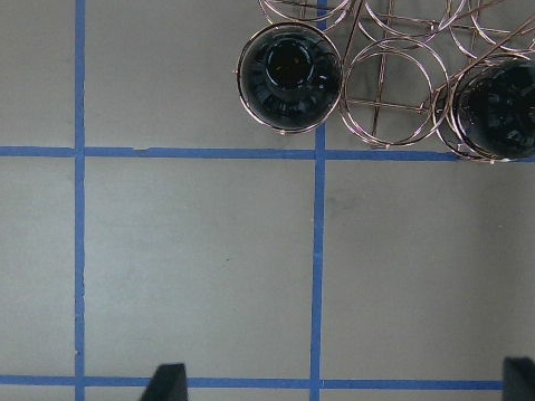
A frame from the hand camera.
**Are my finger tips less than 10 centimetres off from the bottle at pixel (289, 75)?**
no

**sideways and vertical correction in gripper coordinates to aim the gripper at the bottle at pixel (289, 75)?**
left 1.9 centimetres, up 10.3 centimetres

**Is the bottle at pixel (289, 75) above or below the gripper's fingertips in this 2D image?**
above

